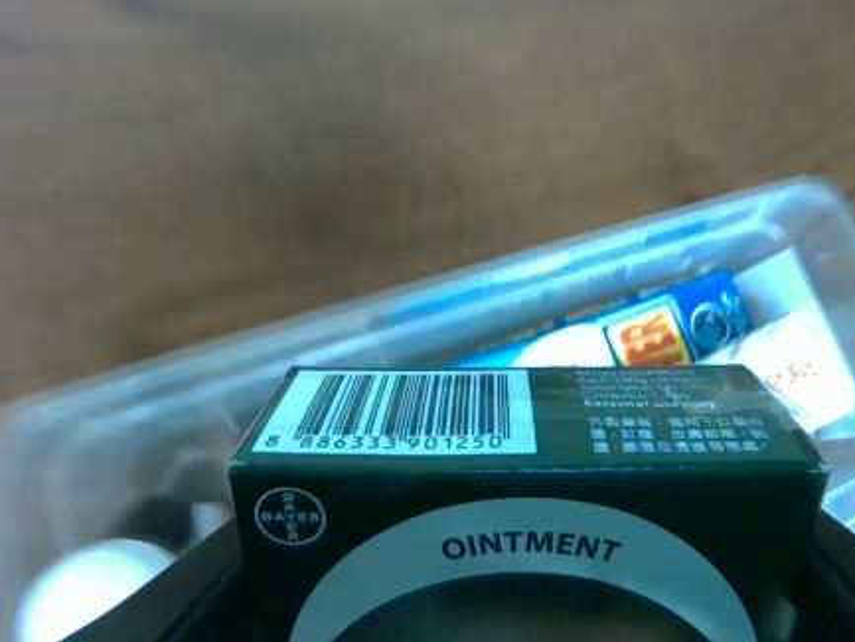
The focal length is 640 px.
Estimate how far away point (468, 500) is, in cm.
6.5
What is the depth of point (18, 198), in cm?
28.3
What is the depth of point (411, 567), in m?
0.07
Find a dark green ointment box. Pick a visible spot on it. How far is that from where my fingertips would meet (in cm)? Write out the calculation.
Where the fingertips would meet: at (502, 516), depth ≈ 9.5 cm
Dark green ointment box: at (542, 504), depth ≈ 6.6 cm
Forward = object depth - fingertip depth = 6.6 - 9.5 = -2.9 cm
Right of the fingertips ≈ 0.4 cm
Down from the fingertips ≈ -1.2 cm
Distance = √(forward² + right² + down²) = √((-2.9)² + 0.4² + (-1.2)²) = 3.2 cm
